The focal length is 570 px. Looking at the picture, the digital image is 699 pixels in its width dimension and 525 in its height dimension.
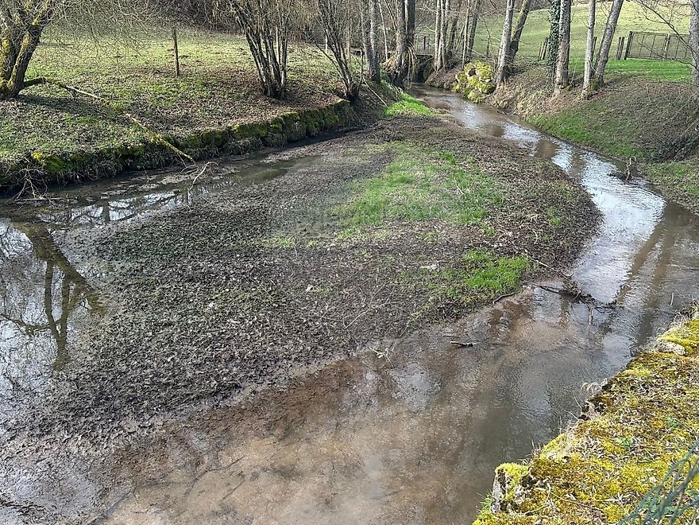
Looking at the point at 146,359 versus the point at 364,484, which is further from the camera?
the point at 146,359

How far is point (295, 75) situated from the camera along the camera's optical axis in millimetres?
22141

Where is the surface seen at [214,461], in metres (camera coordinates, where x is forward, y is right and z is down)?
(5.52, -1.29, 1.91)

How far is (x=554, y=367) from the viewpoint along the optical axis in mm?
7058

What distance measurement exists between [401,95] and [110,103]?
42.1ft

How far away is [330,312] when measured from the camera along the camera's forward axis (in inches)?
317

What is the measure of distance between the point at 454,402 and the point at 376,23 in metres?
21.3

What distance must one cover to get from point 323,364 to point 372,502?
215 cm

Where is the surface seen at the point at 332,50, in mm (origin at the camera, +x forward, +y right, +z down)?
(19551, -572, -7204)

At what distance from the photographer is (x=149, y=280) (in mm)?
8856

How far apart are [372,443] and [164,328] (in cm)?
334

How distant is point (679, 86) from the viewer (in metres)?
18.4

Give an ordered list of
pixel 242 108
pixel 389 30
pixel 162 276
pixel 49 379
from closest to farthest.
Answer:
pixel 49 379, pixel 162 276, pixel 242 108, pixel 389 30

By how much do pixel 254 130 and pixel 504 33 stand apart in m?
13.5

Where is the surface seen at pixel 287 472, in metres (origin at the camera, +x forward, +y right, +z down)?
(5.43, -0.58, 1.99)

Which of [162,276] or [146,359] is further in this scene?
[162,276]

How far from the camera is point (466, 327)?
785 cm

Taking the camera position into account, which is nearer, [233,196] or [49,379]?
[49,379]

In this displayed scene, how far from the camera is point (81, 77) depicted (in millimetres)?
17317

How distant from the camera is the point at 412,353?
7254mm

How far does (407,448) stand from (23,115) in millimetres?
13316

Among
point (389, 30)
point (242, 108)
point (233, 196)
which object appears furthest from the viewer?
point (389, 30)

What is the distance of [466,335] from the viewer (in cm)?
767
